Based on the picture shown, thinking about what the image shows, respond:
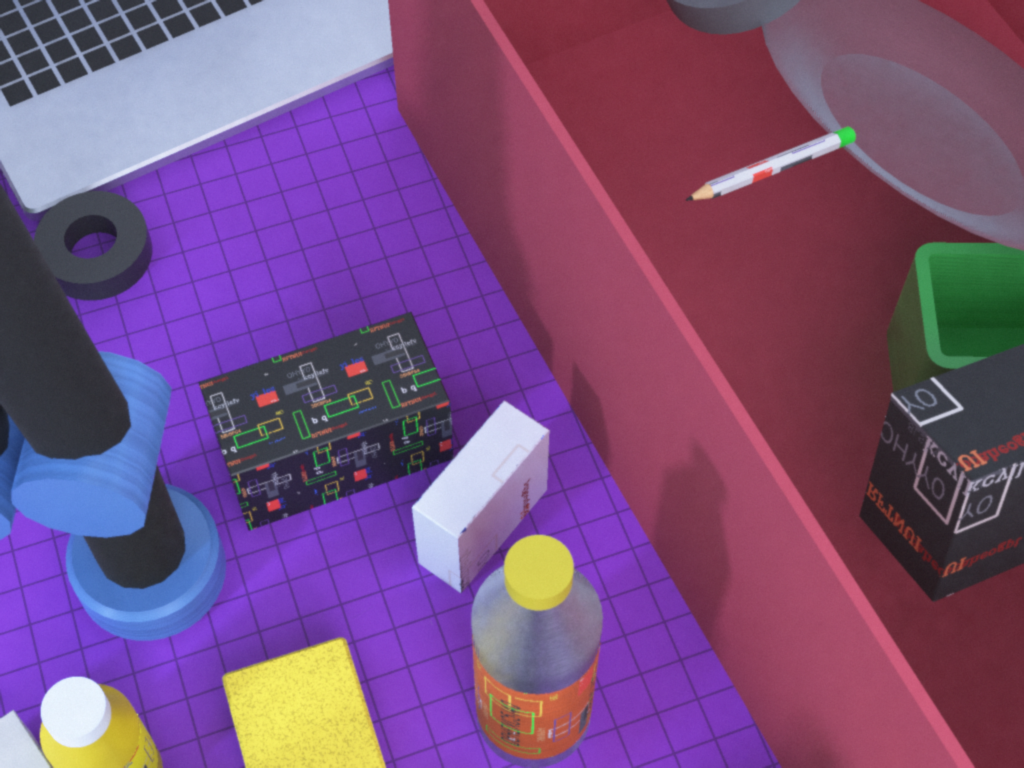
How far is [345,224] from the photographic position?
1.050m

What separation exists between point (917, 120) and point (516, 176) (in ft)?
0.846

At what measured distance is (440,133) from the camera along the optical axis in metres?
1.016

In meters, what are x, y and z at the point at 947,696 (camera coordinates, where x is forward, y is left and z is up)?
(0.897, -0.231, -0.166)

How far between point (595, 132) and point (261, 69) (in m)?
0.221

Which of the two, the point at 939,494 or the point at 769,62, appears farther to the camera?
the point at 769,62

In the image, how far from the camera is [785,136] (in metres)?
1.081

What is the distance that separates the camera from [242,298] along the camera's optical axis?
1.023 m

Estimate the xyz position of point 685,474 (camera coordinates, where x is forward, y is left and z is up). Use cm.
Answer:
(83.3, -8.6, -4.5)

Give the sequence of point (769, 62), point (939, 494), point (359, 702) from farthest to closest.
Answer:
point (769, 62) > point (359, 702) > point (939, 494)

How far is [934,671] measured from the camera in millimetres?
904

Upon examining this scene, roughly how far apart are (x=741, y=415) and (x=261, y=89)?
1.592 ft

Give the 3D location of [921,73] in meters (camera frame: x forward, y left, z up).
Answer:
(1.040, -0.252, 0.191)

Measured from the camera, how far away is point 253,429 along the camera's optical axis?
0.899 m

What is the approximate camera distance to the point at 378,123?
3.575 ft

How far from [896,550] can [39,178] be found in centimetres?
57.0

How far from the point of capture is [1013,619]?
36.15 inches

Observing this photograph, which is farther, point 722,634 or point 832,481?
point 832,481

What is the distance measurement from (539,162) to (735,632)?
0.850ft

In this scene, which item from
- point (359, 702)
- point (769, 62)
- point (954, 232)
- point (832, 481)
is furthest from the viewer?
point (769, 62)

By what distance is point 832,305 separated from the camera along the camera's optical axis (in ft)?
3.339

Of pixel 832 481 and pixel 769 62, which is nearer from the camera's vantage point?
pixel 832 481

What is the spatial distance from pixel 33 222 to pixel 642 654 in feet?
1.526
